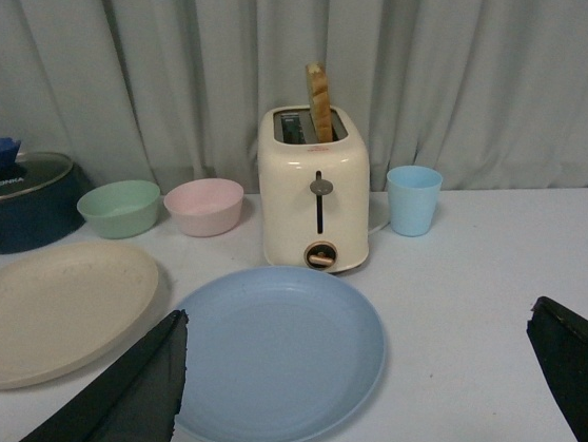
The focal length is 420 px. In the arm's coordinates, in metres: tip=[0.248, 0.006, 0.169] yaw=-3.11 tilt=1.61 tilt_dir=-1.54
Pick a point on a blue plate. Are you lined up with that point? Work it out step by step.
Blue plate: at (276, 351)
Going straight down, the gripper lands: below the image
Error right in the image ≈ -0.046 m
Error up in the image ≈ 0.234 m
Image right, in the arm's axes = (cos(yaw), sin(yaw)) = (cos(-3.11), sin(-3.11)) = (-1.000, -0.032)
Image up, in the arm's axes = (-sin(yaw), cos(yaw)) = (0.032, -1.000)
Move = error right × image right + error up × image up = -0.046 × (-1.000, -0.032) + 0.234 × (0.032, -1.000) = (0.053, -0.233) m
Goal = tip + move = (0.248, 0.006) + (0.053, -0.233) = (0.301, -0.227) m
Length of the move = √(0.053² + (-0.233)²) = 0.239 m
Lined up (within 0.02 m)? 0.239 ≥ 0.02, so no
